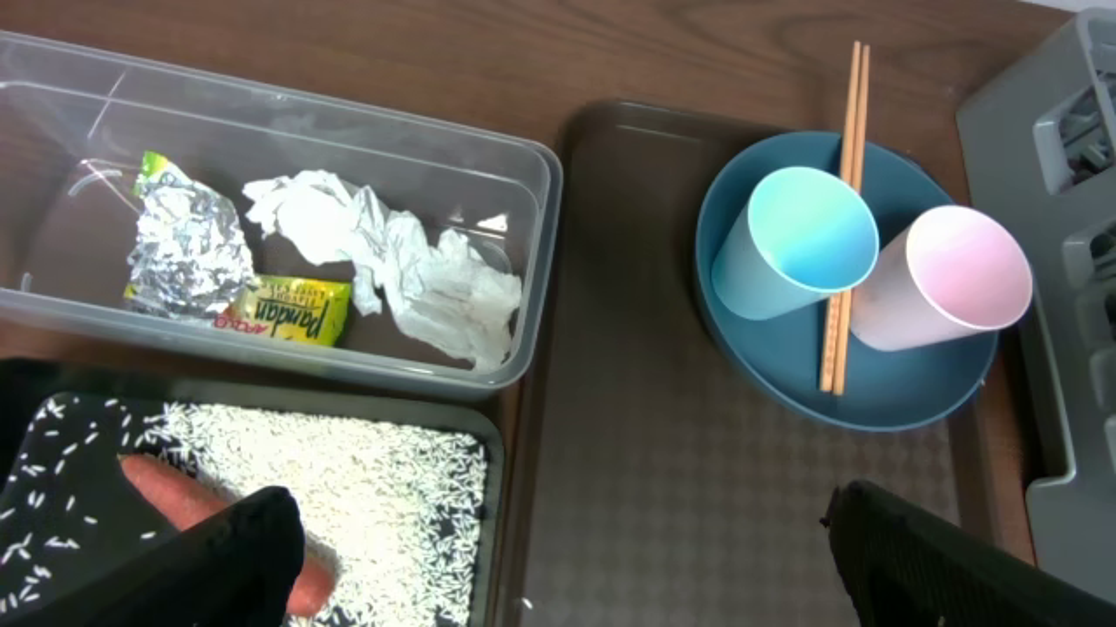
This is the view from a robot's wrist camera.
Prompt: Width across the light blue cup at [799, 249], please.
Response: Approx. 9.2 cm

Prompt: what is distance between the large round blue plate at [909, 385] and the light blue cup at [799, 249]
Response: Approx. 11.2 cm

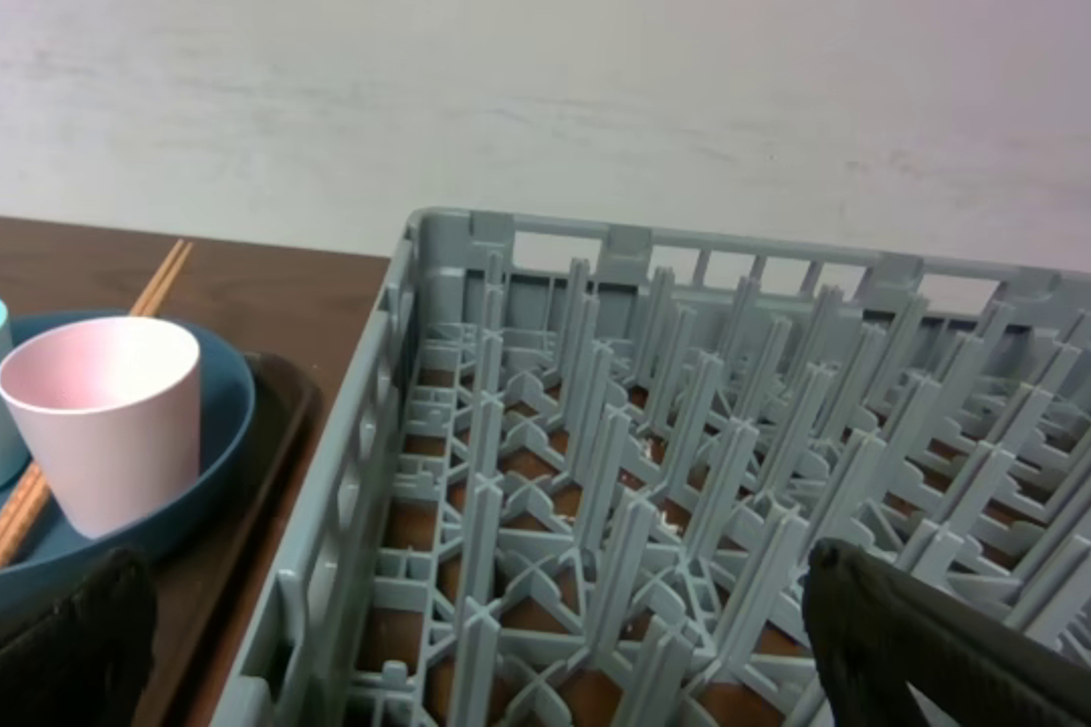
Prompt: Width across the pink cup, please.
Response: Approx. 7.2 cm

